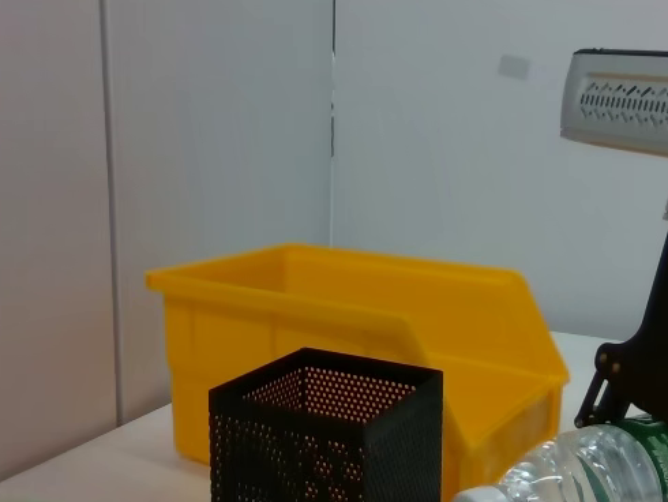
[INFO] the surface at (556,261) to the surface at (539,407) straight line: 39 cm
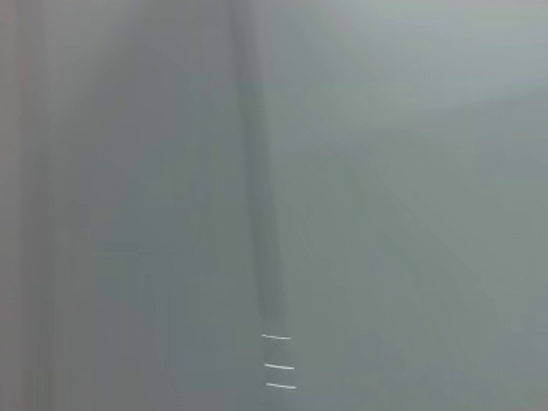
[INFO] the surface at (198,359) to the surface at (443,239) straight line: 32 cm
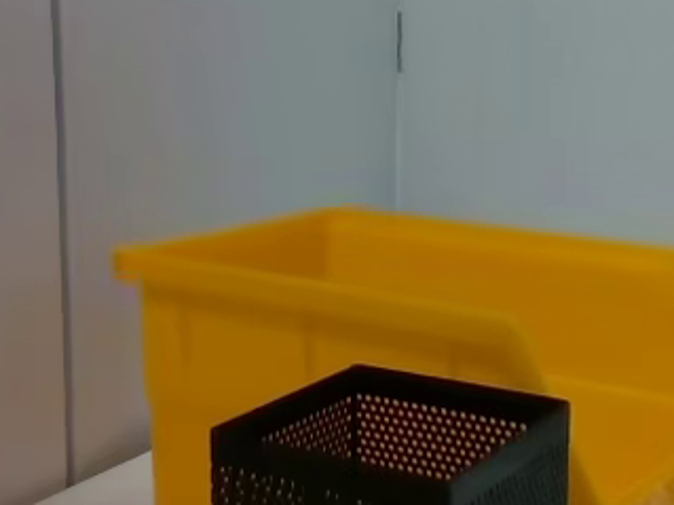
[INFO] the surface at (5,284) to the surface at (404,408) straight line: 23 cm
